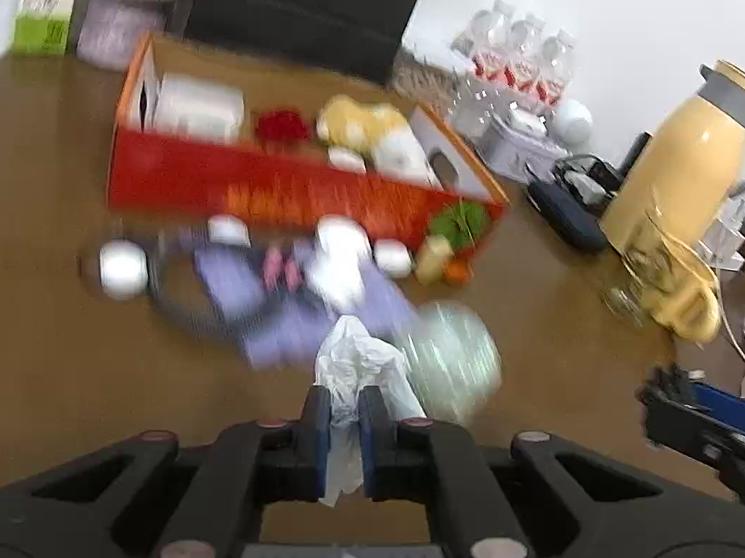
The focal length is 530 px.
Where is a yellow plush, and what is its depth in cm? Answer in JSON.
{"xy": [348, 124], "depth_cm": 54.2}
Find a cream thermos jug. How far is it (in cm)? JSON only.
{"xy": [684, 172], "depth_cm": 57.6}
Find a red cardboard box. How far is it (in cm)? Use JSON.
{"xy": [261, 185], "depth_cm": 37.7}
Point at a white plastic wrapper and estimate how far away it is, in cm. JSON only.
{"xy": [351, 362], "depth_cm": 15.3}
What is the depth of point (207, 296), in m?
0.330
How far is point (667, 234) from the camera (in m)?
0.572
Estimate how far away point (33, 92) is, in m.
0.455
